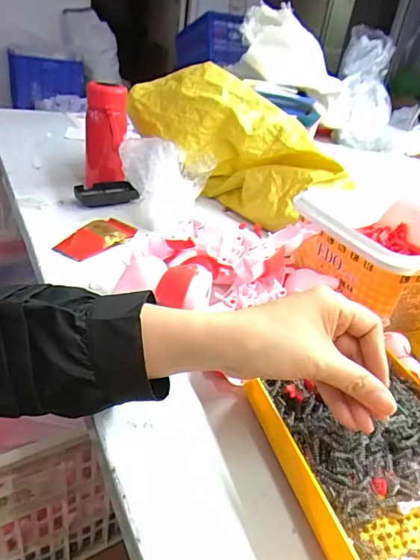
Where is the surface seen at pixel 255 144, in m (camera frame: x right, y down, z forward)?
(0.078, -0.235, 0.746)

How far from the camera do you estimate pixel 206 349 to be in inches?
10.93

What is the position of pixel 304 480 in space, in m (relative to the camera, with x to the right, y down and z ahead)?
(0.064, 0.135, 0.290)

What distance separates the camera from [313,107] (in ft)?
4.666

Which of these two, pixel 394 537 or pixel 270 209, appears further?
pixel 270 209

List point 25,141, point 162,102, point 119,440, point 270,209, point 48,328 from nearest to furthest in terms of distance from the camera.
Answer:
point 48,328 → point 119,440 → point 270,209 → point 162,102 → point 25,141

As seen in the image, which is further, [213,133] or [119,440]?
[213,133]

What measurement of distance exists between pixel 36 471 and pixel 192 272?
0.498 meters

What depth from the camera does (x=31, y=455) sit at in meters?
0.694

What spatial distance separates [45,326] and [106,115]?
0.567m

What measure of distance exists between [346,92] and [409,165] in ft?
1.102

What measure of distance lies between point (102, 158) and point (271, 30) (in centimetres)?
78.9

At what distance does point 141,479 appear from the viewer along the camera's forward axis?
30.9 cm

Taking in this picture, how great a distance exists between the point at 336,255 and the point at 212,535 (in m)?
0.331

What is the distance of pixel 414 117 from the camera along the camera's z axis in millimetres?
1668

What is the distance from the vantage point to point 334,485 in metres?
0.288

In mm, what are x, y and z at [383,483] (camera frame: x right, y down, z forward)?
(121, 141, 299)

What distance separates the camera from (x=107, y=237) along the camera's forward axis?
603 mm

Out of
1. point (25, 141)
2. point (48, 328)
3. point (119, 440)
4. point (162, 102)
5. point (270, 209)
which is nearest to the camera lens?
point (48, 328)

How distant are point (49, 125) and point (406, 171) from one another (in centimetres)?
114.5

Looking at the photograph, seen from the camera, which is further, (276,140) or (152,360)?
(276,140)

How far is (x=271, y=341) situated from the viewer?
10.77 inches

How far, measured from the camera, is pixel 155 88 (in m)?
0.836
